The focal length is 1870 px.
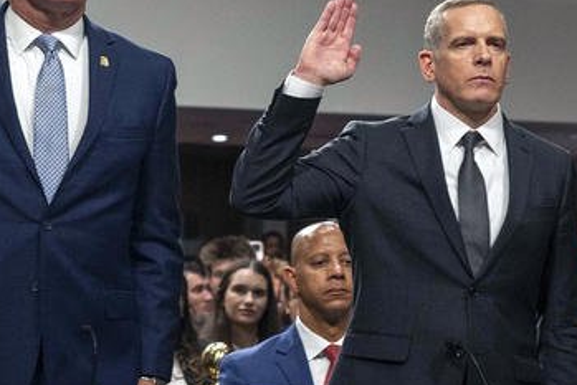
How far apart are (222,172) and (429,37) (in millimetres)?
11975

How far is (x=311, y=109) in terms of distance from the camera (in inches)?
135

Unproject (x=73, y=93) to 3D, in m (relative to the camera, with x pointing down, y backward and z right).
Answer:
(-0.18, -3.35, -0.39)

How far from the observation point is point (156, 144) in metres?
3.39

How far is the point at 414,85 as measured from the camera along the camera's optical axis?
11.5m

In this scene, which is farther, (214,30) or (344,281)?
(214,30)

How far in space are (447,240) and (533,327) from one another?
25 cm

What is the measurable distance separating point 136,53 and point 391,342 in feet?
2.31

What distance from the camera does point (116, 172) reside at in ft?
10.8

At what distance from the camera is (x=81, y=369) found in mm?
3254

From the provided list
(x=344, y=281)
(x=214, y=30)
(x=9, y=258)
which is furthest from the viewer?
(x=214, y=30)

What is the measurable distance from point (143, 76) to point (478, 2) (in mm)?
686

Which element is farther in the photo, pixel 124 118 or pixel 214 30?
pixel 214 30

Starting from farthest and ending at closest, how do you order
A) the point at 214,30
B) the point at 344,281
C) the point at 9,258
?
the point at 214,30 > the point at 344,281 > the point at 9,258

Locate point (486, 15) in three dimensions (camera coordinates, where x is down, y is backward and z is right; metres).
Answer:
(-0.34, -3.57, 0.38)

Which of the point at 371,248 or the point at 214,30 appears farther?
the point at 214,30

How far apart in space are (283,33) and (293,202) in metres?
7.96

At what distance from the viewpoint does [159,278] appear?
336 cm

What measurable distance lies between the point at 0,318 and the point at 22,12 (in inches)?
22.3

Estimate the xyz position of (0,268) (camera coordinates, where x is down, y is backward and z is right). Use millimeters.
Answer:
(132, -3225, -499)

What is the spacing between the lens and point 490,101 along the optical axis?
3.51m

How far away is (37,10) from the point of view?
11.0ft

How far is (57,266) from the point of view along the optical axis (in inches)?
127
